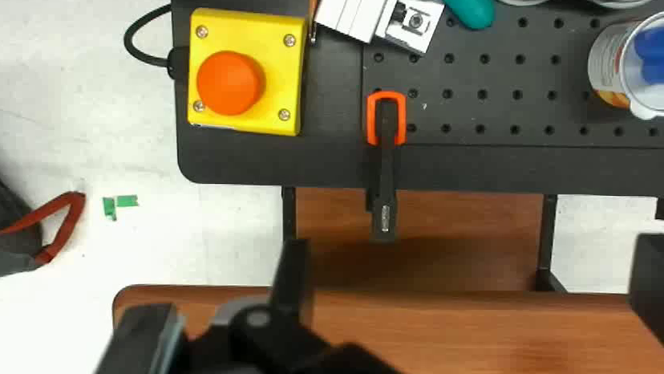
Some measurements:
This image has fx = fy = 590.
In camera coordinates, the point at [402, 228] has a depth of 1.09 meters.
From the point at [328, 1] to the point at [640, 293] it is 0.30 meters.
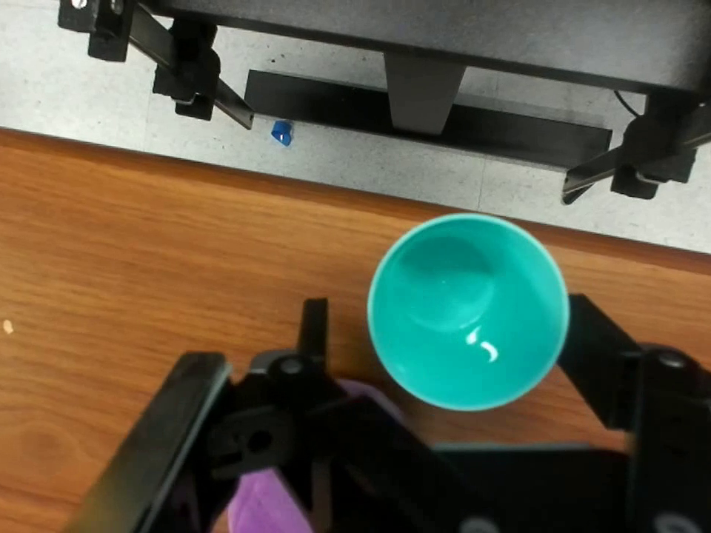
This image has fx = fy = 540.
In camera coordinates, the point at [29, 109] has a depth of 1.03 meters.
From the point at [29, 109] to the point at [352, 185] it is 0.63 meters.
